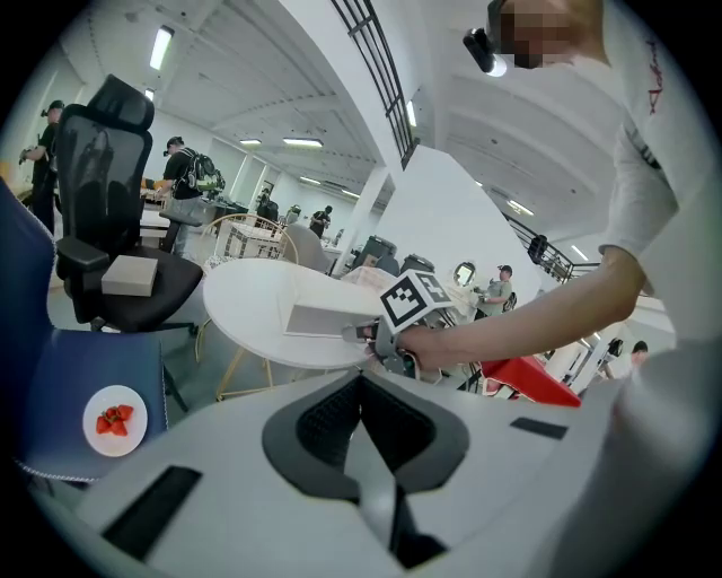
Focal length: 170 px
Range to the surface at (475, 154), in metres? 4.530 metres
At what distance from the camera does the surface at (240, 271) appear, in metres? 0.416 metres
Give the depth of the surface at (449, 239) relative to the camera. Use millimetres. 3398 millimetres
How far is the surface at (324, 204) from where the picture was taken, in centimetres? 596.4 centimetres
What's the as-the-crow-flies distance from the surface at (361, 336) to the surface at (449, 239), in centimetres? 384.2 centimetres
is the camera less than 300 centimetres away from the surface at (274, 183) no
